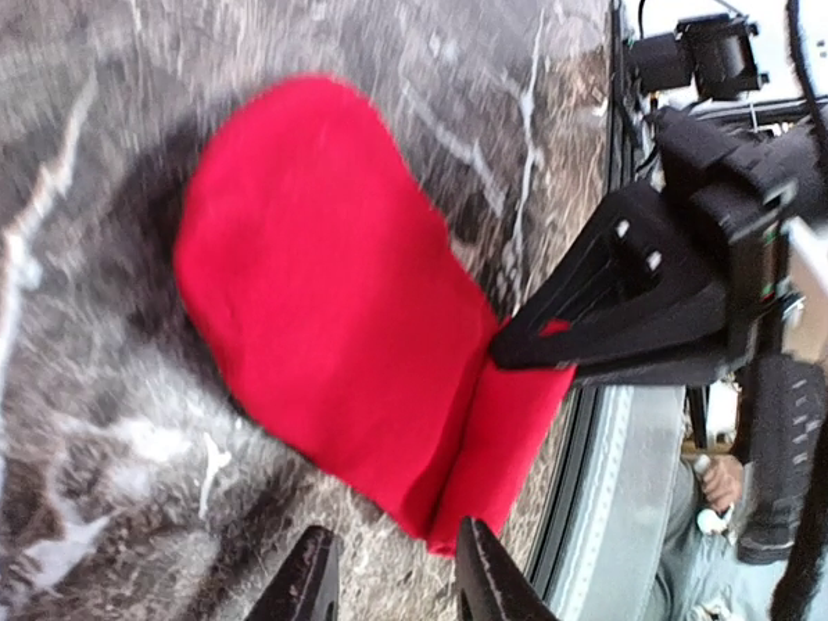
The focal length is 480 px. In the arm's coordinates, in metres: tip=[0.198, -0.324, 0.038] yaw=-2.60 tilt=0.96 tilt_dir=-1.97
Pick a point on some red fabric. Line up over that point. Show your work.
Red fabric: pixel (340, 316)
Spot straight below the gripper: (312, 507)
Gap right in the image ≈ 0.006 m
Gap up in the image ≈ 0.048 m
Image right, in the arm's axes = (cos(yaw), sin(yaw)) = (cos(-2.60), sin(-2.60)) = (-0.857, -0.516)
Image up, in the arm's axes = (-sin(yaw), cos(yaw)) = (0.516, -0.857)
Move = gap right × image right + gap up × image up = 0.006 × (-0.857, -0.516) + 0.048 × (0.516, -0.857) = (0.020, -0.044) m
Goal = tip + move = (0.198, -0.324) + (0.020, -0.044) = (0.218, -0.368) m
Distance to move = √(0.020² + (-0.044)²) = 0.048 m
Lined up already (within 0.02 m)? 0.048 ≥ 0.02, so no
